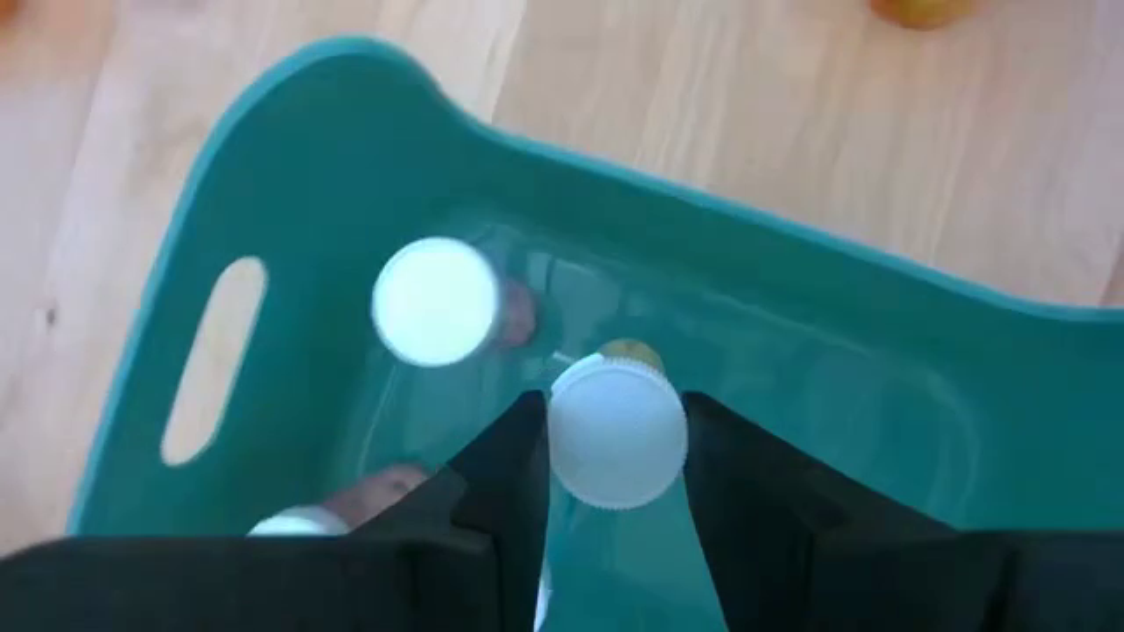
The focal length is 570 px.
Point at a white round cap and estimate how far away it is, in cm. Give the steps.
Location: (434, 297)
Edges: (435, 237), (435, 366)
Span in pixels = 366 - 237 = 129 px
Real span ≈ 2.6 cm
Distance from the camera = focal length · real span / span in pixels = 570 · 2.6 / 129 = 11.5 cm
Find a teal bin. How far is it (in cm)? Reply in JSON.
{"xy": [942, 385], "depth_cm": 16.1}
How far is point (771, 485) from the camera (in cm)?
6.9
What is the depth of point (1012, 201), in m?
0.163
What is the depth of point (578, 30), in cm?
17.8
